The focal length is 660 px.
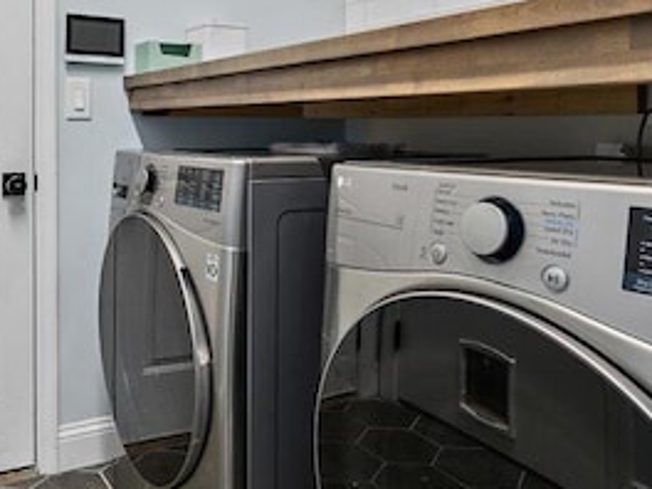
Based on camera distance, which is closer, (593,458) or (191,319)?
(593,458)

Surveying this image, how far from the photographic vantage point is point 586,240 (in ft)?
2.33

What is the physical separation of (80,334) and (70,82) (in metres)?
0.72

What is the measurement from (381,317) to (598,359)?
0.93ft

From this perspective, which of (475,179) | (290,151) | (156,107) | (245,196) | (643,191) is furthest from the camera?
(156,107)

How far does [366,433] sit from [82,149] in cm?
120

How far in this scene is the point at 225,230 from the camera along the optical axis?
114cm

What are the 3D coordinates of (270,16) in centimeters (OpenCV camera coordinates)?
(-18, -76, 213)

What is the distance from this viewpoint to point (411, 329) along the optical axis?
890 mm

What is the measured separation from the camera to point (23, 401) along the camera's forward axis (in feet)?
5.80

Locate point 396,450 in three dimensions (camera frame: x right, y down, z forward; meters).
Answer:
(0.07, 0.25, 0.92)

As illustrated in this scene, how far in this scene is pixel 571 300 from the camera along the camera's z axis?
0.71 m

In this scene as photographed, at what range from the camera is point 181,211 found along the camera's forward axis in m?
1.27

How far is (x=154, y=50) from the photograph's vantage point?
175 cm

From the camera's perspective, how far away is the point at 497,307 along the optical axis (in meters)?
0.77

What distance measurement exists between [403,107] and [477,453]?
0.97 m

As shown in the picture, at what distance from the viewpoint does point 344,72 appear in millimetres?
1109

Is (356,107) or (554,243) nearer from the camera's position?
(554,243)

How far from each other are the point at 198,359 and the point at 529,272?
2.08 feet

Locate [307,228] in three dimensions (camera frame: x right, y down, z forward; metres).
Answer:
(-0.04, -0.03, 1.21)

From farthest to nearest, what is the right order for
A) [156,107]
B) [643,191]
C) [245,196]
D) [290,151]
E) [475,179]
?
[156,107]
[290,151]
[245,196]
[475,179]
[643,191]

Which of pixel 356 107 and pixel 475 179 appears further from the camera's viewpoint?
pixel 356 107

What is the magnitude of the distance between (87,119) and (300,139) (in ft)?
2.46
